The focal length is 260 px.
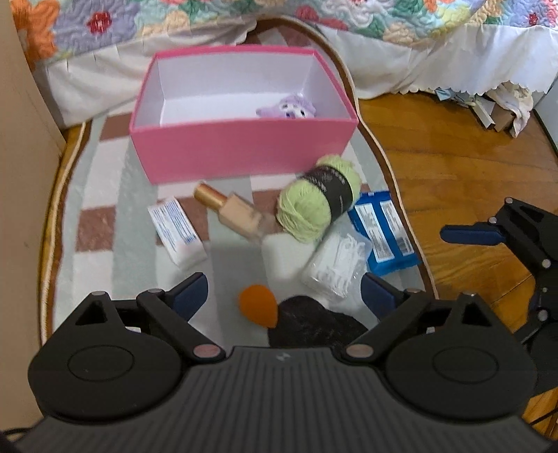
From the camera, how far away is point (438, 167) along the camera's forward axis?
462 mm

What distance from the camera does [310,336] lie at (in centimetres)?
27.4

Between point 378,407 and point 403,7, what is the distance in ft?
1.707

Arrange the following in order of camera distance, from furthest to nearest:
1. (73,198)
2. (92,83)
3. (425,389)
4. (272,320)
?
(92,83) > (73,198) > (272,320) > (425,389)

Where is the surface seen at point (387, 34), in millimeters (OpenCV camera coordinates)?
(199, -337, 369)

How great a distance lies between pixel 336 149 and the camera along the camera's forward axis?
0.343 m

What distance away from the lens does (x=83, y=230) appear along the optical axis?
282mm

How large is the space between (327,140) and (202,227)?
0.194 m

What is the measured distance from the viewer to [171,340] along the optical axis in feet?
0.208

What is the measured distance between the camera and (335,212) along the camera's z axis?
29.5 centimetres

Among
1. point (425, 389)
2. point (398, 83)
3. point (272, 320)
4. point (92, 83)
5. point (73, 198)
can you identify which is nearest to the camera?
point (425, 389)

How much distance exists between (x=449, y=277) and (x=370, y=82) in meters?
0.411

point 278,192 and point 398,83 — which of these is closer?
point 278,192

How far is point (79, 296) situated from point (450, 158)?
0.715 m

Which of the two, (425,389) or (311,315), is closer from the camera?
(425,389)

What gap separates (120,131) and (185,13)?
24.8 centimetres

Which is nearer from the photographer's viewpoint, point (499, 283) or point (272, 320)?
point (272, 320)

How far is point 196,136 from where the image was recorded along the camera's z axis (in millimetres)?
264

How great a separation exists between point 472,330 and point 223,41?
579 millimetres

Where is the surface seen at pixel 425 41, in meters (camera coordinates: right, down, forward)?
(0.287, -0.343, 0.370)

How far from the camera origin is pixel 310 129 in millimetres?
298

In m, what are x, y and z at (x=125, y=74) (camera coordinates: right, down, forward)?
(-0.285, -0.259, 0.363)

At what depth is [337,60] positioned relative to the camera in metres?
0.433
